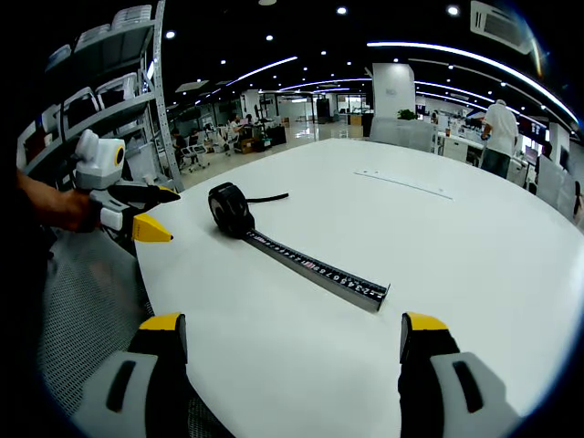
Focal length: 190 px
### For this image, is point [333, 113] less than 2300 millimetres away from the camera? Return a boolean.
False

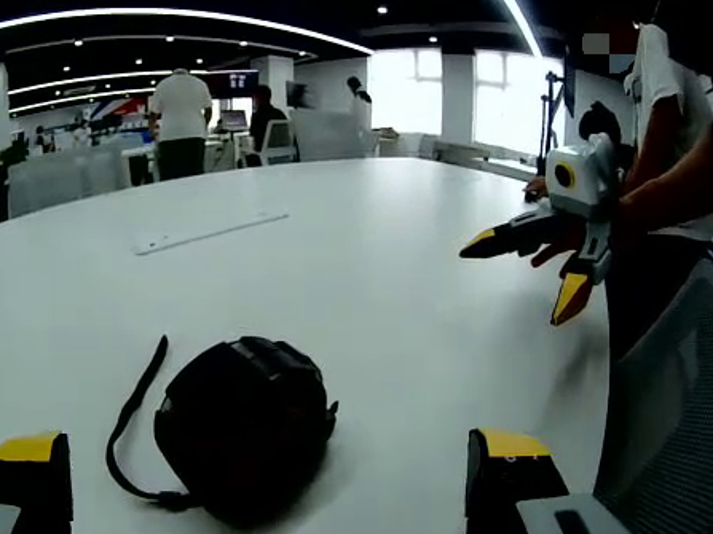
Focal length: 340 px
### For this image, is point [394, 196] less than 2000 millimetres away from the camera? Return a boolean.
True

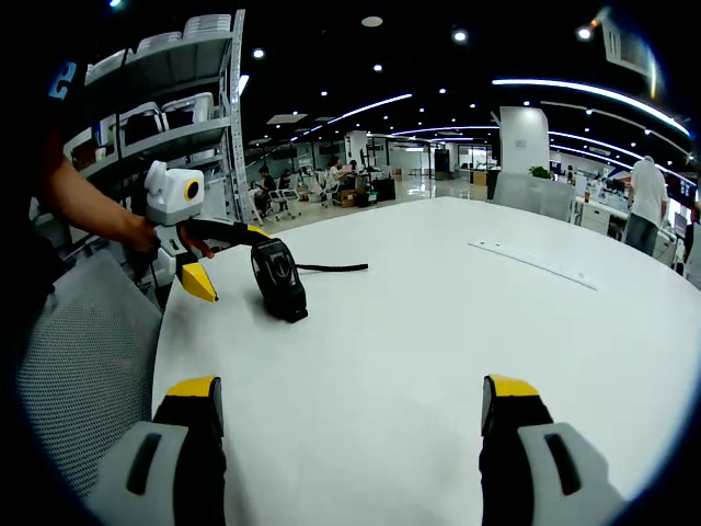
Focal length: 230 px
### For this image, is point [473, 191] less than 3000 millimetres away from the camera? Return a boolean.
False

